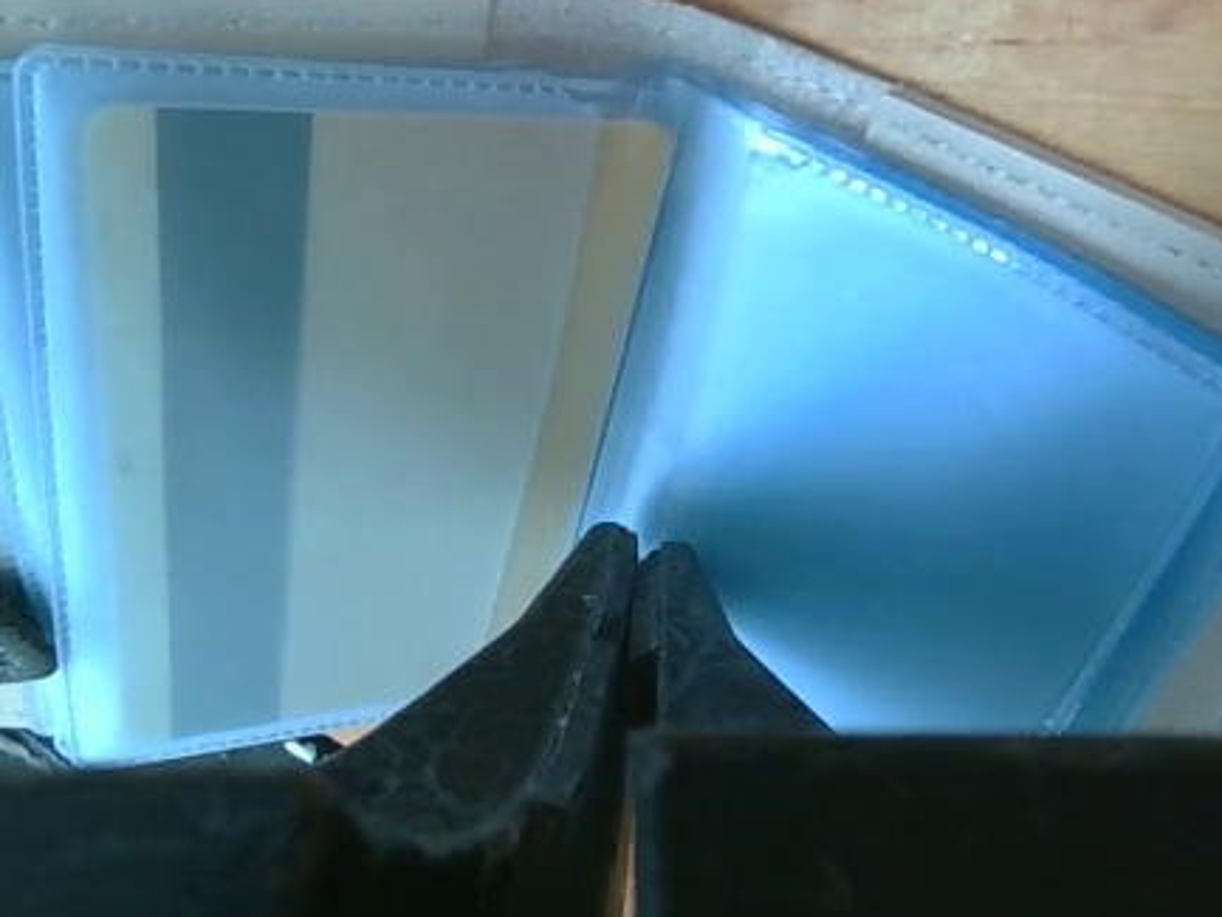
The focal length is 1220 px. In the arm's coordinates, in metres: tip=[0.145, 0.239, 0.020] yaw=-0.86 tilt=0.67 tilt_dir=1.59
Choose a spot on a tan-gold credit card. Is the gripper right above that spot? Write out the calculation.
Tan-gold credit card: at (354, 418)
Spot straight below the gripper: (674, 524)
Error right in the image: about -0.020 m
Error up in the image: about 0.025 m
Image right, in the arm's axes = (cos(yaw), sin(yaw)) = (cos(-0.86), sin(-0.86)) = (0.652, -0.758)
Image up, in the arm's axes = (-sin(yaw), cos(yaw)) = (0.758, 0.652)
Move = error right * image right + error up * image up = -0.020 * (0.652, -0.758) + 0.025 * (0.758, 0.652) = (0.006, 0.031) m
Target = tip + move = (0.145, 0.239) + (0.006, 0.031) = (0.151, 0.270) m
Length of the move = sqrt(0.006^2 + 0.031^2) = 0.032 m
Lined up (within 0.02 m)? 0.032 >= 0.02, so no
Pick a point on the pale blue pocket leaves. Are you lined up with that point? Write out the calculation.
Pale blue pocket leaves: at (944, 472)
Spot straight below the gripper: (674, 524)
Error right in the image: about 0.037 m
Error up in the image: about 0.021 m
Image right, in the arm's axes = (cos(yaw), sin(yaw)) = (cos(-0.86), sin(-0.86)) = (0.652, -0.758)
Image up, in the arm's axes = (-sin(yaw), cos(yaw)) = (0.758, 0.652)
Move = error right * image right + error up * image up = 0.037 * (0.652, -0.758) + 0.021 * (0.758, 0.652) = (0.040, -0.014) m
Target = tip + move = (0.145, 0.239) + (0.040, -0.014) = (0.185, 0.225) m
Length of the move = sqrt(0.040^2 + (-0.014)^2) = 0.042 m
Lined up (within 0.02 m)? 0.042 >= 0.02, so no
